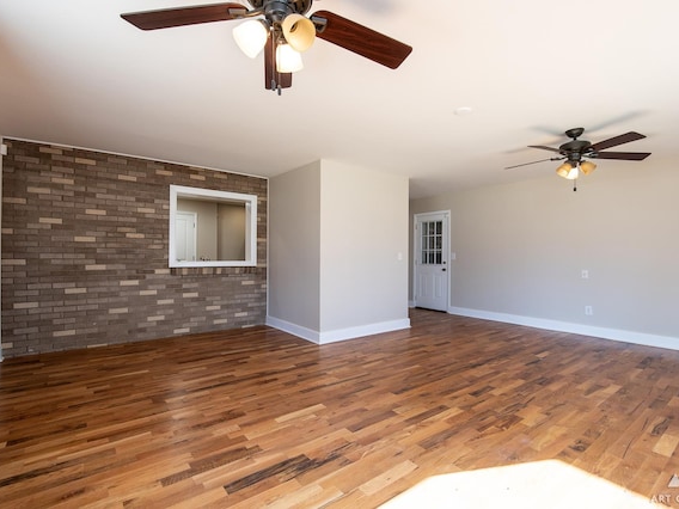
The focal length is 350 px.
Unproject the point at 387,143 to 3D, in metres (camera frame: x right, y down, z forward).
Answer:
(0.54, -1.22, 3.90)

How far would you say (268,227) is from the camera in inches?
226

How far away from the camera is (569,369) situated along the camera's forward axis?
3.46m

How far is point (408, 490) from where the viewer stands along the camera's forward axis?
1.71m

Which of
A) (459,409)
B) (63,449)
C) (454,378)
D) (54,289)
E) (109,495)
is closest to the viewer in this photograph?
(109,495)

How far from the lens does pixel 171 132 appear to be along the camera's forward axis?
3.68 metres

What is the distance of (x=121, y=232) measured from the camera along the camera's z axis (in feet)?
15.3

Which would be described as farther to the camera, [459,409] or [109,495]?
[459,409]

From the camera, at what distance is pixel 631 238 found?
4.54 meters

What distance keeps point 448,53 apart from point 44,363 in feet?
15.4

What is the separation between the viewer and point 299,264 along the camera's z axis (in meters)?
5.01

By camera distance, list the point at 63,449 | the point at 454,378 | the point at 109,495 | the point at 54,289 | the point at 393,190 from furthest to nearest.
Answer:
the point at 393,190 → the point at 54,289 → the point at 454,378 → the point at 63,449 → the point at 109,495

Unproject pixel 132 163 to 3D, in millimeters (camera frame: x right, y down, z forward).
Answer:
(-2666, -1181, 4698)

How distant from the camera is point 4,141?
13.2 feet

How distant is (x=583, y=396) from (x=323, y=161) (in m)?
3.68

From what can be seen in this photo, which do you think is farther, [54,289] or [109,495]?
[54,289]

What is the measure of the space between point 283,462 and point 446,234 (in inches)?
224

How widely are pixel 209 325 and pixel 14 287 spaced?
7.14 feet

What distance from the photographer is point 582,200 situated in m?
5.01

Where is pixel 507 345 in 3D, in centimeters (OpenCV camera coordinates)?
(213, 116, 438)

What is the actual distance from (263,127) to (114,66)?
131 centimetres

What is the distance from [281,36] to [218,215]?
6.92 meters
